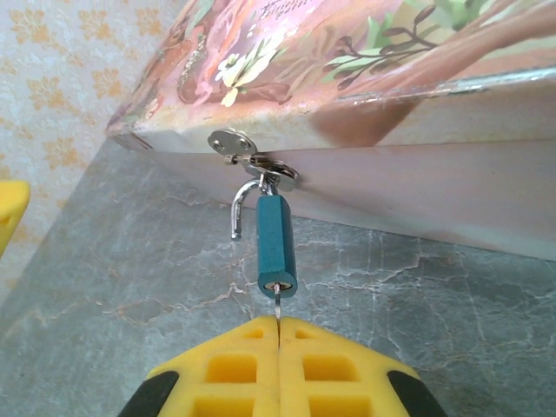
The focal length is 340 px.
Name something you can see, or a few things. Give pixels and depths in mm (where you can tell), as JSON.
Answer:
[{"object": "key", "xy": [276, 304]}, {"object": "tin", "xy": [347, 52], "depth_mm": 82}, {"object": "hasp", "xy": [233, 144], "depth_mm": 115}]

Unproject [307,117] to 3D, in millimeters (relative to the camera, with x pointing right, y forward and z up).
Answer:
(6, 83, 21)

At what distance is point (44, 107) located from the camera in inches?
20.86

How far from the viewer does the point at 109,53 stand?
583mm

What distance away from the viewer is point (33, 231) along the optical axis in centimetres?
53.7

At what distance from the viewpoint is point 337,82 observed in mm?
79

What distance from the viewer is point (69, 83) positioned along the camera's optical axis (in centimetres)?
54.7

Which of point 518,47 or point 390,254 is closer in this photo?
point 518,47

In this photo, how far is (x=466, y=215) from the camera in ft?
0.332

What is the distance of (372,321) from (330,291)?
24mm

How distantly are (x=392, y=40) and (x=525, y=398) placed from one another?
10.5 centimetres

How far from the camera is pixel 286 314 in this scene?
0.535 ft

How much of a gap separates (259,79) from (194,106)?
0.115ft

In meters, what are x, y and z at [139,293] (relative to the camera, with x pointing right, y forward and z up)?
(-0.108, 0.257, -0.067)

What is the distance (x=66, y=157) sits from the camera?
0.558m

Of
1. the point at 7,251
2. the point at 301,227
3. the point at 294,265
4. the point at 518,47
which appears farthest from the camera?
the point at 7,251

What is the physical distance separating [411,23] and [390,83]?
0.055ft

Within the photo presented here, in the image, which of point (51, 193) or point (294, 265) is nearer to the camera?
point (294, 265)
